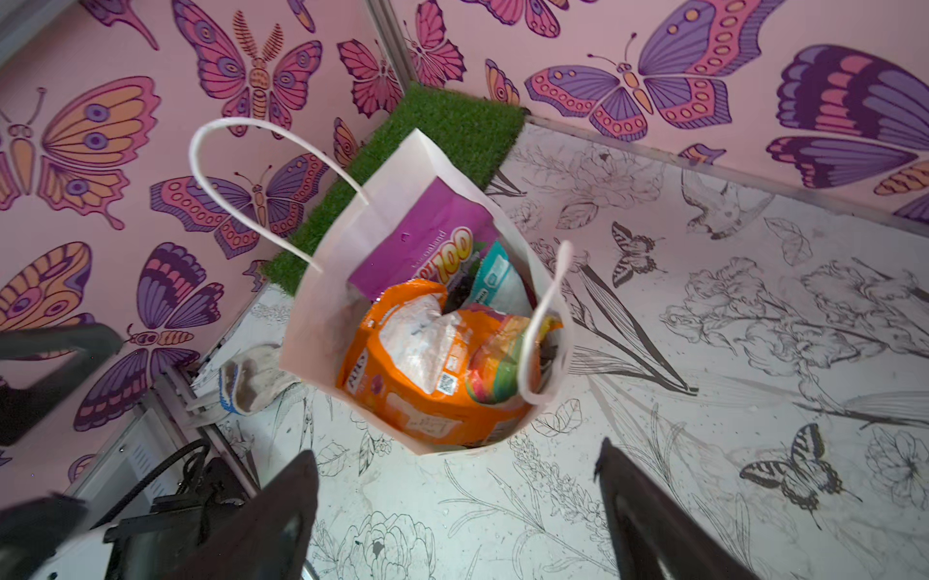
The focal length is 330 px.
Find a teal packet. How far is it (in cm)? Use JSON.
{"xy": [498, 291], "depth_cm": 28.3}
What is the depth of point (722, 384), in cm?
36.8
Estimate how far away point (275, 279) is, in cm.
60.8
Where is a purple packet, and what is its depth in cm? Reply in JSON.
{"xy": [443, 236], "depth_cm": 28.4}
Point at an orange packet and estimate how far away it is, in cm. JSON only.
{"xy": [430, 367], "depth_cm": 21.1}
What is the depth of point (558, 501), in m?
0.368
